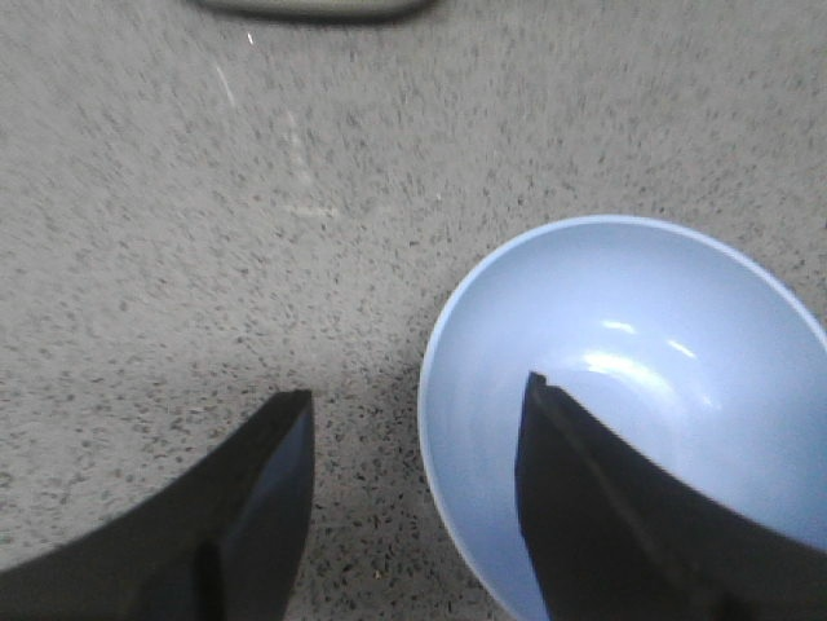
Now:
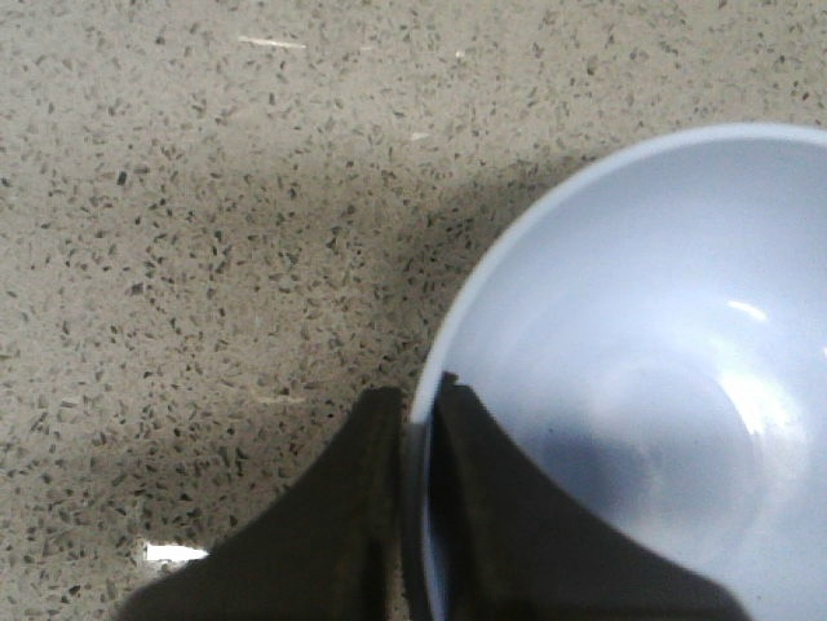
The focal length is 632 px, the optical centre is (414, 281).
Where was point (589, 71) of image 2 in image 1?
[519, 202]
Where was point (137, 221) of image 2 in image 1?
[241, 301]
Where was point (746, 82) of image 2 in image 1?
[621, 203]
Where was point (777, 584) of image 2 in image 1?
hidden
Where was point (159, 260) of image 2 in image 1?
[254, 324]
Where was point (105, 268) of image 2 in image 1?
[221, 329]
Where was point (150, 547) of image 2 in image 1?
hidden
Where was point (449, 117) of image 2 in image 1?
[432, 232]
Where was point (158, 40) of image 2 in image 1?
[255, 198]
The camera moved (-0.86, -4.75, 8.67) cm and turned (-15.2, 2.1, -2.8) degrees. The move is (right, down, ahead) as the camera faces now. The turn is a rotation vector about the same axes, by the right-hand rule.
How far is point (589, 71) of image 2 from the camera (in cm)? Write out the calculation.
Same point in image 1: (519, 202)
Lens distortion: small
Without the rotation = (519, 202) rotated by (15.2, -2.1, 2.8) degrees = (510, 28)
Disparity in x = 510 - 589 = -79 px
Pixels from centre = 510 - 414 = 96 px
Depth = (focal length × move right - pixels from centre × move ahead) / disparity = (632 × (-0.86) - 96 × 8.67) / (-79) = (-543.52 - 832.32) / (-79) = -1375.84 / (-79) = 17.4 cm
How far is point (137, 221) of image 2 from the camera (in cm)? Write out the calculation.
Same point in image 1: (241, 301)
Lens distortion: small
Without the rotation = (241, 301) rotated by (15.2, -2.1, 2.8) degrees = (214, 120)
Disparity in y = 120 - 221 = -101 px
Pixels from centre = 120 - 281 = -161 px
Depth = (focal length × move down - pixels from centre × move ahead) / disparity = (632 × (-4.75) - (-161) × 8.67) / (-101) = (-3002 - (-1395.87)) / (-101) = -1606.13 / (-101) = 15.9 cm
